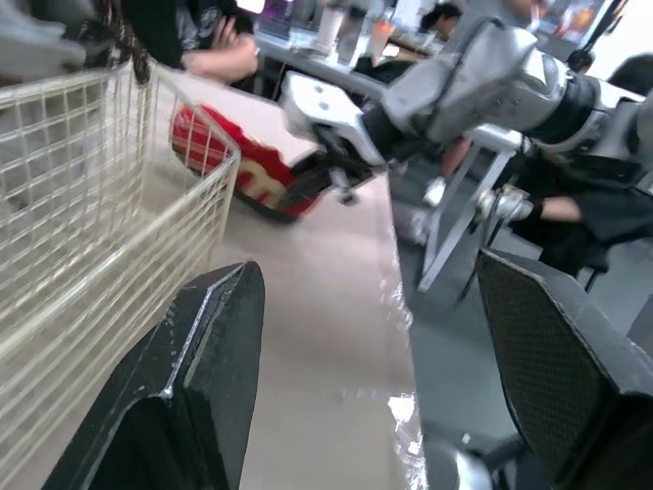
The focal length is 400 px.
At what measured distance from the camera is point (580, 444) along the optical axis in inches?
2.48

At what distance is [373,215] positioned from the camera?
1.605ft

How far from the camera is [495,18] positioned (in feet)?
0.95

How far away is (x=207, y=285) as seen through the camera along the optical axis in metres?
0.08

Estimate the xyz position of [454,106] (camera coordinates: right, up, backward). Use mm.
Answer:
(95, 105, -312)

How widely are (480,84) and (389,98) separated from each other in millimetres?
75

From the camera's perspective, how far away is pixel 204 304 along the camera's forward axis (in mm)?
71

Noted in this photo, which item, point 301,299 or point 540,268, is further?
point 301,299

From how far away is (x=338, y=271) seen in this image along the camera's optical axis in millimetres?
380

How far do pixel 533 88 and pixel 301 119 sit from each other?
170 millimetres

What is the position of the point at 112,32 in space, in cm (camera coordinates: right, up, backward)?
(-9.8, 9.5, -18.2)

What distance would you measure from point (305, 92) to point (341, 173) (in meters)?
0.07

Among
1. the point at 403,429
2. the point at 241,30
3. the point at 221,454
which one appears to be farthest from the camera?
the point at 241,30

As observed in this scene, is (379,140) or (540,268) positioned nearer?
(540,268)

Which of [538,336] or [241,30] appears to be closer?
[538,336]

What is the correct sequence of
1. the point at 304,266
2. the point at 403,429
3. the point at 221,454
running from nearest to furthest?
the point at 221,454 < the point at 403,429 < the point at 304,266

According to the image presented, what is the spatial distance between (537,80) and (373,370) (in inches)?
9.40

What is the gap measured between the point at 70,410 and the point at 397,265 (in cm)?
29.9

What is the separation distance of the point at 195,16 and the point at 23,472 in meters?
1.14

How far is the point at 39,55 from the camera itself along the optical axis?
0.17 metres

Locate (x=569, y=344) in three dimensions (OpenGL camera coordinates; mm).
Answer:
(38, -16, -64)

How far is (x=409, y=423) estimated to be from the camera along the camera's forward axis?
26.7 cm

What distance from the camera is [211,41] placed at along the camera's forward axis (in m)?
1.12
